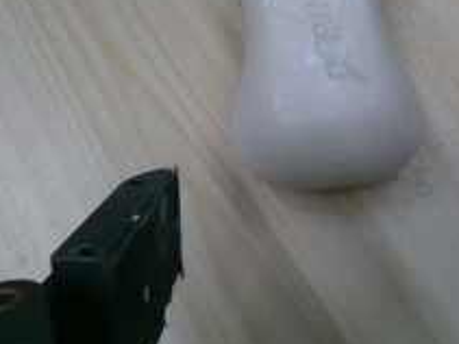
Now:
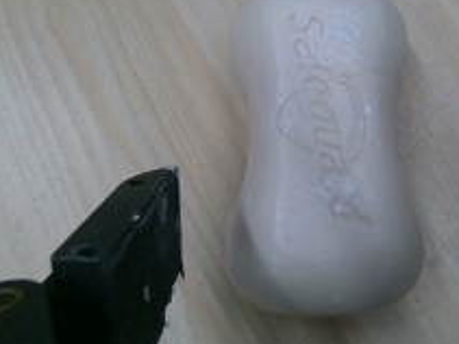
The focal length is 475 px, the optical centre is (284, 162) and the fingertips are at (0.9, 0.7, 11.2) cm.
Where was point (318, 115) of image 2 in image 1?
out of view
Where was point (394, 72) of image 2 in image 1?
out of view
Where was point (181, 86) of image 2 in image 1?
[178, 9]
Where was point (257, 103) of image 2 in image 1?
out of view
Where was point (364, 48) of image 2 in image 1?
out of view
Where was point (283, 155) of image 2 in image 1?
[278, 27]
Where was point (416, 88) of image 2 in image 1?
out of view
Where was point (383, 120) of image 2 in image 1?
out of view
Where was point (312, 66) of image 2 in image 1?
out of view
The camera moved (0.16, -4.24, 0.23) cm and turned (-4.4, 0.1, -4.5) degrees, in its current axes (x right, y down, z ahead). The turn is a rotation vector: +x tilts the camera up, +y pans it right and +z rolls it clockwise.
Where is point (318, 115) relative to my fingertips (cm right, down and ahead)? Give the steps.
In image 1: out of view, so can't triangulate
Depth by eye ≈ 11.9 cm
Right of the camera = (x - centre x) * depth / focal length = (318 - 284) * 11.9 / 475 = 0.9 cm
Down from the camera = (y - centre y) * depth / focal length = (115 - 162) * 11.9 / 475 = -1.2 cm
From the fingertips = (right, down, depth) - fingertips = (0.9, -1.2, 11.9) - (0.9, 0.7, 11.2) = (0.0, -1.9, 0.7) cm
Would the fingertips close on that exact spot? maybe
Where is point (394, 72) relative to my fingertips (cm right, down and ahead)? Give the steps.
In image 1: out of view, so can't triangulate
Depth by eye ≈ 12.8 cm
Right of the camera = (x - centre x) * depth / focal length = (394 - 284) * 12.8 / 475 = 3.0 cm
Down from the camera = (y - centre y) * depth / focal length = (72 - 162) * 12.8 / 475 = -2.4 cm
From the fingertips = (right, down, depth) - fingertips = (3.0, -2.4, 12.8) - (0.9, 0.7, 11.2) = (2.1, -3.1, 1.6) cm
Would the fingertips close on that exact spot? no
